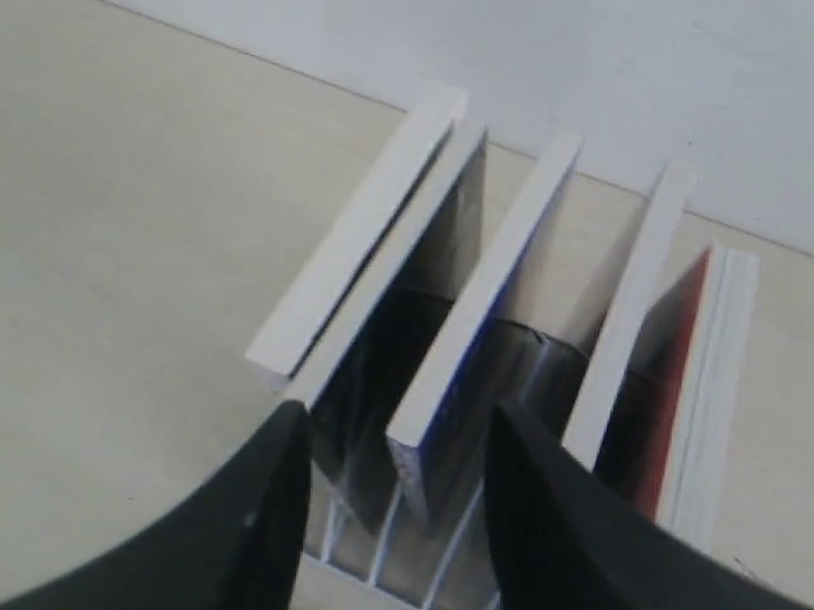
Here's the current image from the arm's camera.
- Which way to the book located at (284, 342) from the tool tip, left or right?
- left
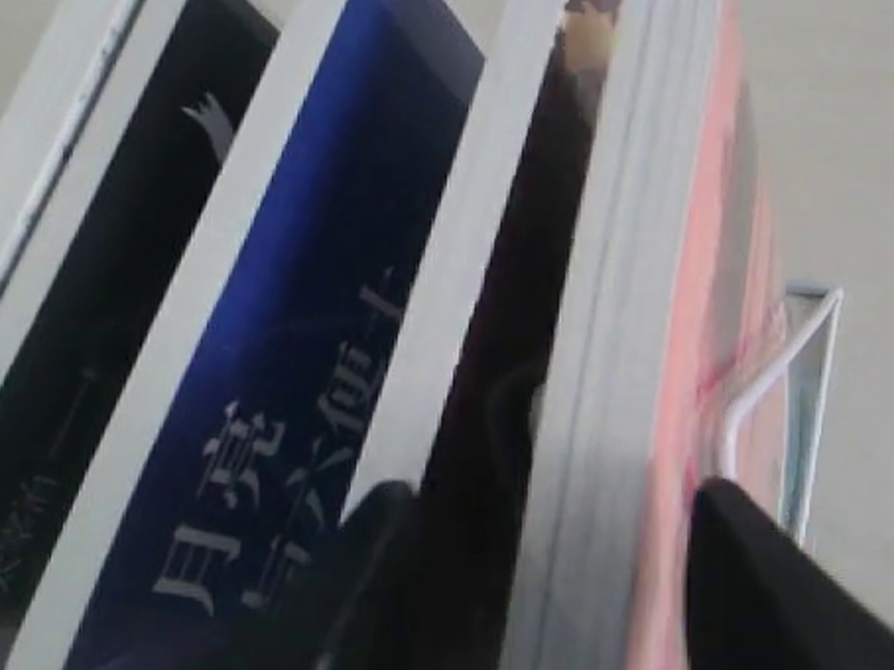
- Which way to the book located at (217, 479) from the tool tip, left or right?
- left
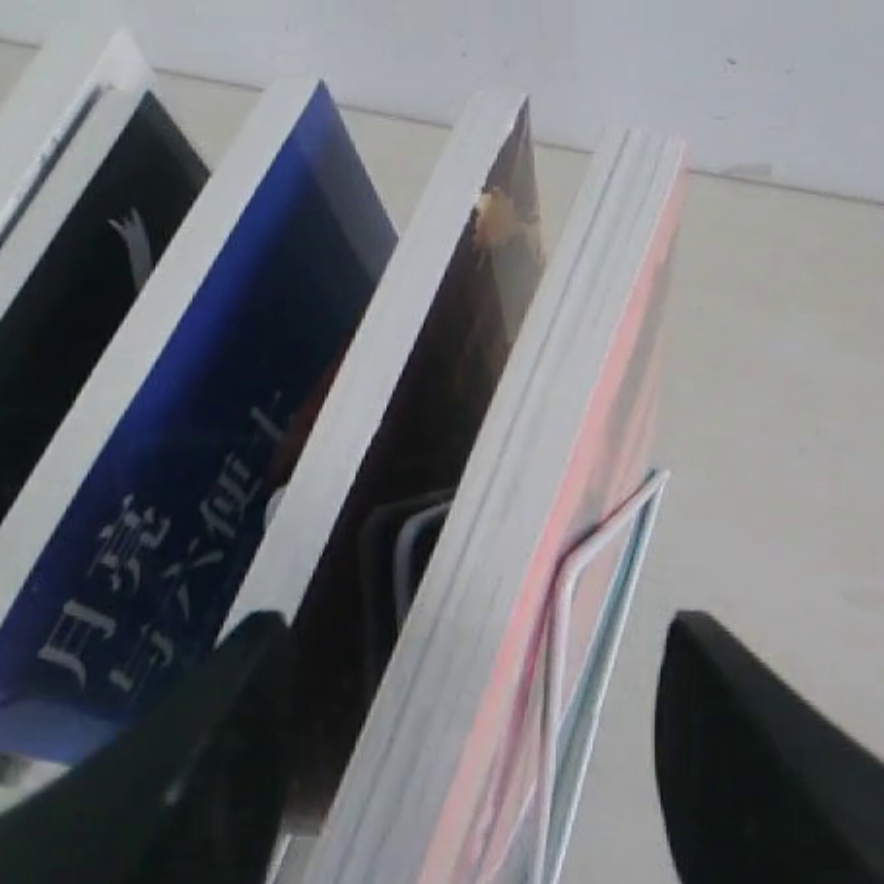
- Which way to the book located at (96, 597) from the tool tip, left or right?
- left
